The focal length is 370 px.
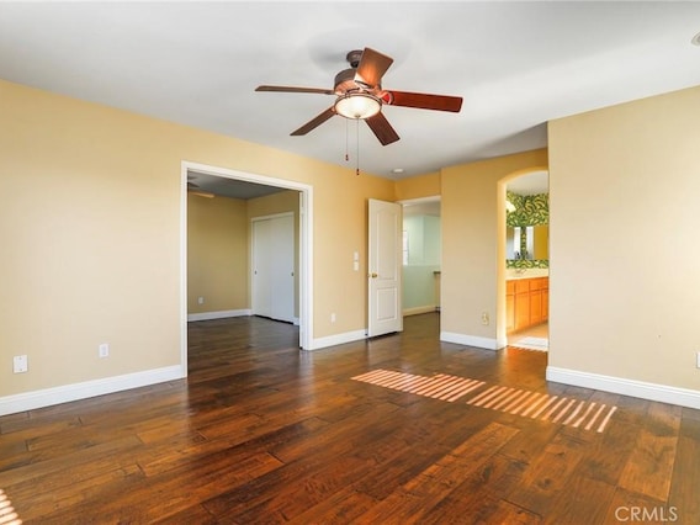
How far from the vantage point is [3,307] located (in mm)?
2742

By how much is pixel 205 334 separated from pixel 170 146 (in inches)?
126

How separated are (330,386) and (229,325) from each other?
12.2 ft

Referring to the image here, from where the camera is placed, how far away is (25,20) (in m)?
2.06

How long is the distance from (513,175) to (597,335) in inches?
88.7

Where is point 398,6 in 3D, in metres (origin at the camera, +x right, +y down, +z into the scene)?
(0.26, -1.35, 1.93)

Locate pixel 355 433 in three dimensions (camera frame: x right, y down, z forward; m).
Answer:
(0.04, 1.16, 2.48)

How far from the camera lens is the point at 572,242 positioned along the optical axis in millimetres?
3423

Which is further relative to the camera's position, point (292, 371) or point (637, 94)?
point (292, 371)

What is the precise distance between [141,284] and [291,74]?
7.61 ft

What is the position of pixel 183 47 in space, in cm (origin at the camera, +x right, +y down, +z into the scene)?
(-106, -136, 231)

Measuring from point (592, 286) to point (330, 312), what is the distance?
3079 mm

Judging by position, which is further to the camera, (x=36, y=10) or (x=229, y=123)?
(x=229, y=123)

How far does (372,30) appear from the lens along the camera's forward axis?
2.12 metres

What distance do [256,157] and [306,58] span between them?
6.55 feet

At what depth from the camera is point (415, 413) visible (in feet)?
9.18

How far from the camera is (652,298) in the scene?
305 centimetres

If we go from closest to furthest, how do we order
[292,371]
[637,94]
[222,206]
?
[637,94], [292,371], [222,206]

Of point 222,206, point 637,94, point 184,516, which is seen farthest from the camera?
point 222,206

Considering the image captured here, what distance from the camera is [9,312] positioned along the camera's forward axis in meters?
2.77

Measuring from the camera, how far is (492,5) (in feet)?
6.32

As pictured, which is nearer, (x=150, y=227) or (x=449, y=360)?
(x=150, y=227)

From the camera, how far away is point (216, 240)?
7423mm
